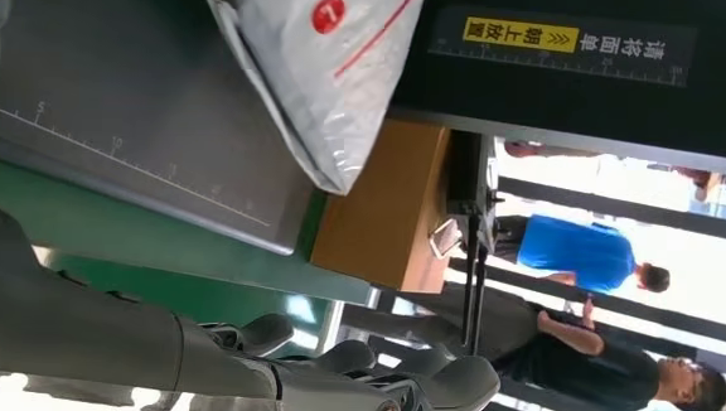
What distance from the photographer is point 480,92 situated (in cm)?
45.4

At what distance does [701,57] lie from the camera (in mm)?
406

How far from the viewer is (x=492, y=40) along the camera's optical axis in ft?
1.506

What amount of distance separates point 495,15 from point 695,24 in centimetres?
14.8

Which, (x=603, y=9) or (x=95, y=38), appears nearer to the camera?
(x=95, y=38)

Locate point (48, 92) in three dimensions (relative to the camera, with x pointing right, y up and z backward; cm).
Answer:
(-14.8, 5.3, -25.1)

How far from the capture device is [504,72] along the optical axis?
45.0 cm

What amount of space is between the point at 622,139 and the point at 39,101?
1.256ft

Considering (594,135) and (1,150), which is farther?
(594,135)

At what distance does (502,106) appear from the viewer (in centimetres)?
44.6

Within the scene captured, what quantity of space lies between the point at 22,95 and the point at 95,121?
4.2 centimetres

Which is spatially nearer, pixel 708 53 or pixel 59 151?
pixel 59 151

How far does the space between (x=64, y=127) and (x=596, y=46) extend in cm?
38.1

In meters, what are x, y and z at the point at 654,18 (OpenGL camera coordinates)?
(0.224, 0.144, -0.422)

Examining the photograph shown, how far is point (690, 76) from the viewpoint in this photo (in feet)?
1.332

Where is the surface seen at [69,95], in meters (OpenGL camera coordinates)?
(-0.143, 0.054, -0.262)

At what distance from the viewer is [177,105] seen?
0.333 m

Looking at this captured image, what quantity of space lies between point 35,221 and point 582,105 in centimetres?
38.4

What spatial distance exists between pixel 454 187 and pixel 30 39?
46.5 centimetres

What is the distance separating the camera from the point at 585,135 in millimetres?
422

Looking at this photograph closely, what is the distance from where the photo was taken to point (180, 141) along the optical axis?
343 millimetres
